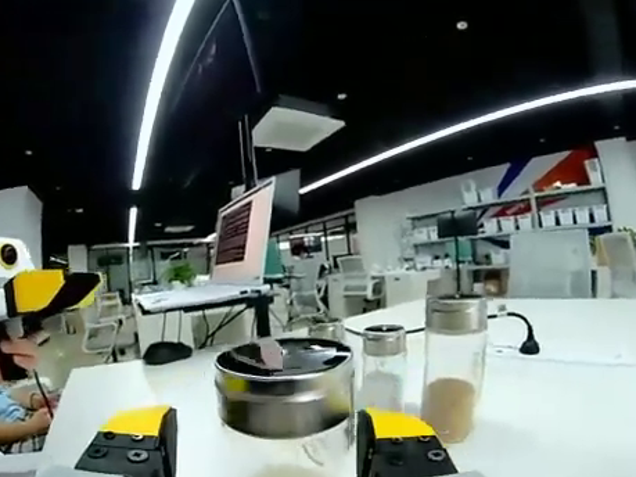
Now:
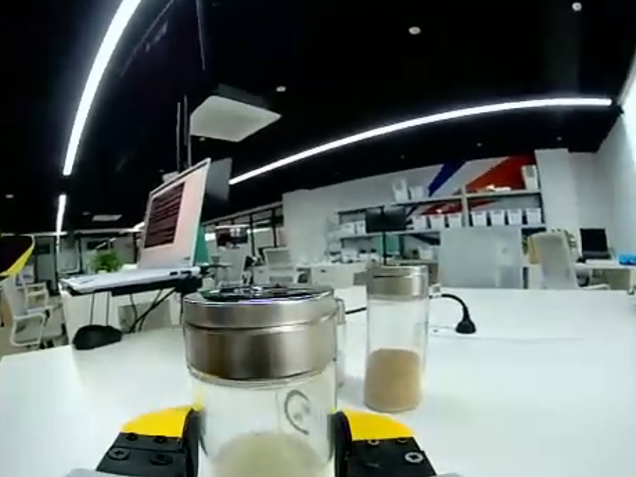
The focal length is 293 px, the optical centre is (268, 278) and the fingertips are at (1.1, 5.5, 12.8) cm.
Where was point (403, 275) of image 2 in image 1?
[461, 309]
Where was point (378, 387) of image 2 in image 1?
[434, 417]
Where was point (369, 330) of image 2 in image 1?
[426, 362]
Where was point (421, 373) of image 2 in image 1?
[477, 402]
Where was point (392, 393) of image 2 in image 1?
[447, 422]
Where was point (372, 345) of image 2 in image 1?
[428, 377]
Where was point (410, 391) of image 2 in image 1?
[465, 421]
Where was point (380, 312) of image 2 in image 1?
[437, 345]
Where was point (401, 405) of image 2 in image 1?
[454, 436]
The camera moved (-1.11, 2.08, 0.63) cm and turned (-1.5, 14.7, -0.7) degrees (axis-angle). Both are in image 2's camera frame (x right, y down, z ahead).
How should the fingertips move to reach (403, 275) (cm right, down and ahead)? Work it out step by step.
Same point in image 1: (461, 309)
Lens distortion: too large to triangulate
Depth ≈ 20.9 cm
Right of the camera ≈ 10.5 cm
Down from the camera ≈ -0.3 cm
Offset = (right, down, depth) − fingertips = (10.5, -0.3, 20.9) − (1.1, 5.5, 12.8) = (9.4, -5.8, 8.1) cm
Between the fingers? no
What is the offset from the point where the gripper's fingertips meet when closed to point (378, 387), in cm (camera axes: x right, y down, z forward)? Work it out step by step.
Same point in image 1: (434, 417)
Lens distortion: too large to triangulate
Depth ≈ 22.5 cm
Right of the camera ≈ 9.4 cm
Down from the camera ≈ 9.3 cm
Offset = (right, down, depth) − fingertips = (9.4, 9.3, 22.5) − (1.1, 5.5, 12.8) = (8.3, 3.8, 9.7) cm
Between the fingers? no
